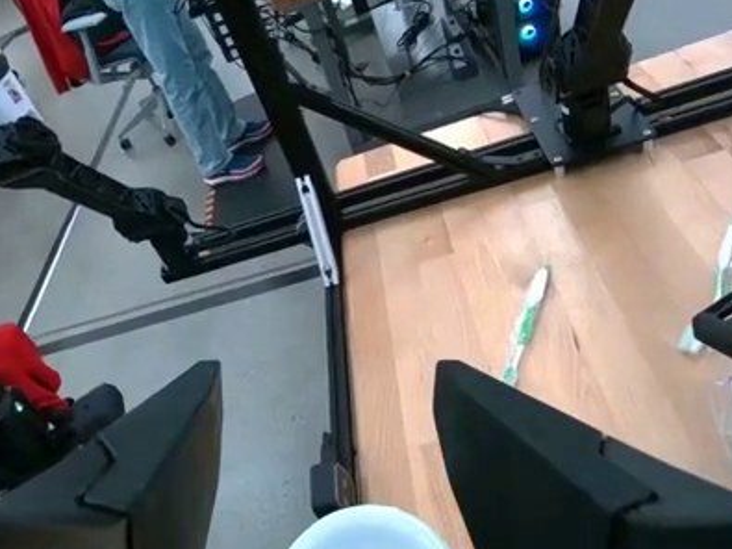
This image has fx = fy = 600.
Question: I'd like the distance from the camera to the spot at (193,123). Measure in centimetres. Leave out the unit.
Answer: 271.0

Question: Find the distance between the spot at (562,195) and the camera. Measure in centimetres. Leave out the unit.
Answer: 80.0

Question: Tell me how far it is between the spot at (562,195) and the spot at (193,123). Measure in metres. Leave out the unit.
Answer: 2.257

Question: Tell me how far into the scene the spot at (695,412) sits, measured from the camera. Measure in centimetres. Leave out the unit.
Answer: 55.3

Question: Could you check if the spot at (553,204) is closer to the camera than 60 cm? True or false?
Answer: False.

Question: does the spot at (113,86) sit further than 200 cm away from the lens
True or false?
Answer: True.

